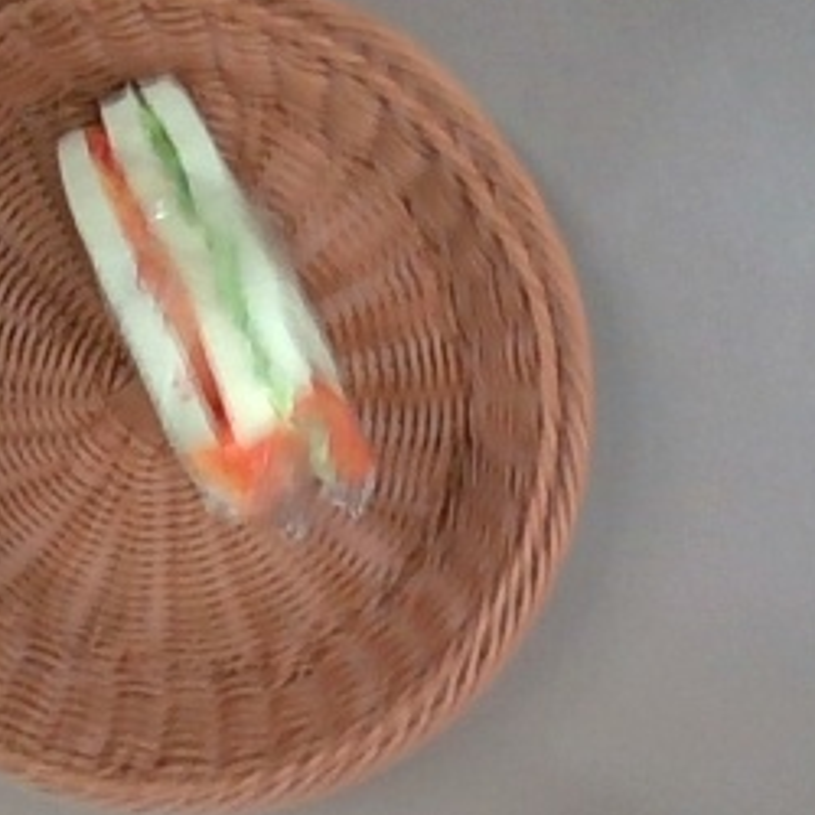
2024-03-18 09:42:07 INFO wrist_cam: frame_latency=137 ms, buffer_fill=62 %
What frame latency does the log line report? 137 ms
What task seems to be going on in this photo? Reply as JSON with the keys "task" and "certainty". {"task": "picking up an item or placing it in a container", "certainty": "low"}
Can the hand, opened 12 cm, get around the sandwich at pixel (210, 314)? Yes
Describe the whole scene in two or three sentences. A sandwich in clear wrapping lies in a round, brown woven basket, with white bread and green and orange-red layers showing. The basket sits on a plain grey surface and is cut off by the left side of the photo. Nothing else stands out in the scene.
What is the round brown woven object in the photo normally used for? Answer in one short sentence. It is normally used for holding or carrying items such as food.
